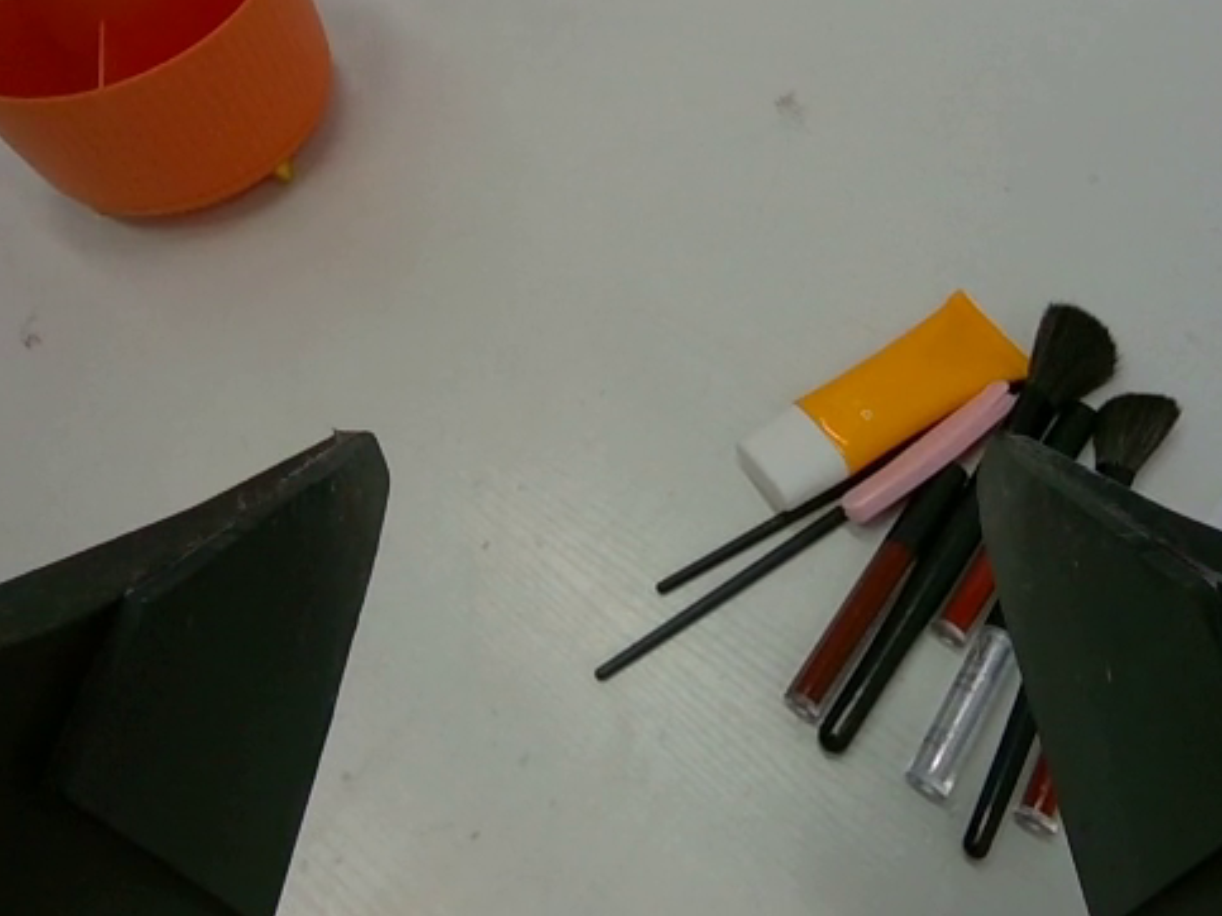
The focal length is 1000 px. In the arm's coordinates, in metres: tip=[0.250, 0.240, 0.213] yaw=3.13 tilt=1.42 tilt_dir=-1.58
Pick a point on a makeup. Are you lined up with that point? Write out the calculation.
Makeup: pixel (939, 363)
Going straight down, the gripper lands at: (721, 725)
Offset right in the image ≈ 0.086 m
Offset up in the image ≈ 0.127 m
Image right, in the arm's axes = (cos(yaw), sin(yaw)) = (cos(3.13), sin(3.13)) = (-1.000, 0.012)
Image up, in the arm's axes = (-sin(yaw), cos(yaw)) = (-0.012, -1.000)
Move = offset right · image right + offset up · image up = 0.086 · (-1.000, 0.012) + 0.127 · (-0.012, -1.000) = (-0.088, -0.126) m
New position = tip + move = (0.250, 0.240) + (-0.088, -0.126) = (0.162, 0.114) m
Distance to move = √((-0.088)² + (-0.126)²) = 0.154 m
Lined up (within 0.02 m)? 0.154 ≥ 0.02, so no
